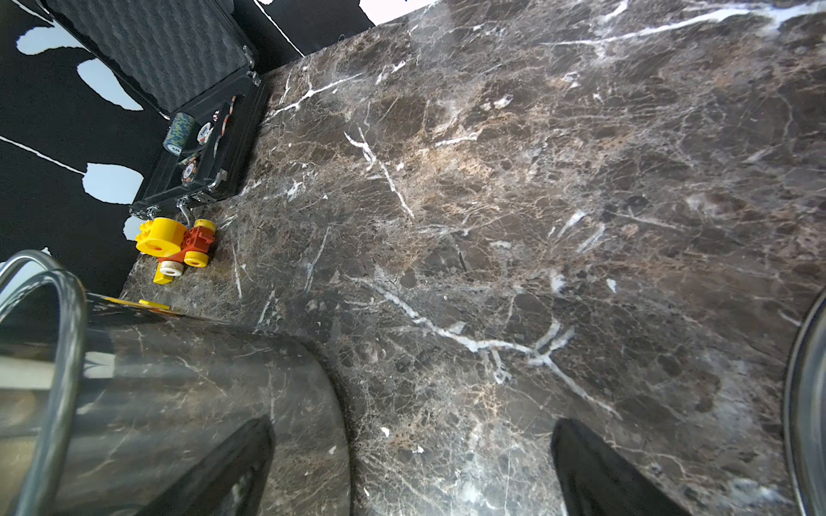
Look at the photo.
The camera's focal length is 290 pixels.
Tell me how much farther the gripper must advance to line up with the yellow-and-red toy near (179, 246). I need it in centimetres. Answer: ~30.0 cm
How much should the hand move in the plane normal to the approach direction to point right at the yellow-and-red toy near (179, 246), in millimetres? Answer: left by 318 mm, down by 67 mm
